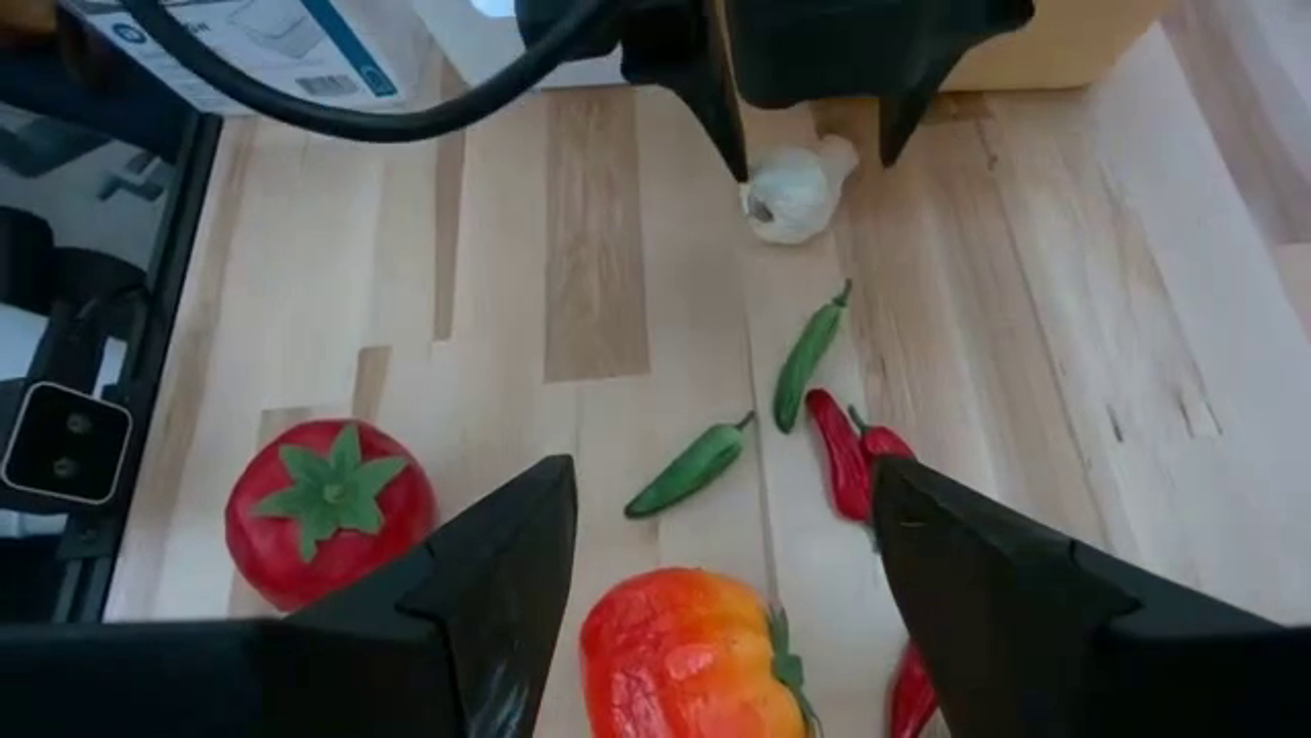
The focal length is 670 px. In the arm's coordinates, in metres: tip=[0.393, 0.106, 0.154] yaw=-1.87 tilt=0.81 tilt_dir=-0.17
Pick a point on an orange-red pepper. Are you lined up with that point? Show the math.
Orange-red pepper: at (687, 657)
Going straight down, the gripper lands at: (748, 580)
Gap right in the picture ≈ -0.017 m
Gap up in the picture ≈ -0.023 m
Picture right, in the arm's axes = (cos(yaw), sin(yaw)) = (cos(-1.87), sin(-1.87)) = (-0.295, -0.956)
Picture up, in the arm's axes = (-sin(yaw), cos(yaw)) = (0.956, -0.295)
Move = gap right · picture right + gap up · picture up = -0.017 · (-0.295, -0.956) + (-0.023) · (0.956, -0.295) = (-0.017, 0.023) m
Goal = tip + move = (0.393, 0.106) + (-0.017, 0.023) = (0.376, 0.129) m
Length of the move = √((-0.017)² + 0.023²) = 0.029 m
Lined up (within 0.02 m)? 0.029 ≥ 0.02, so no
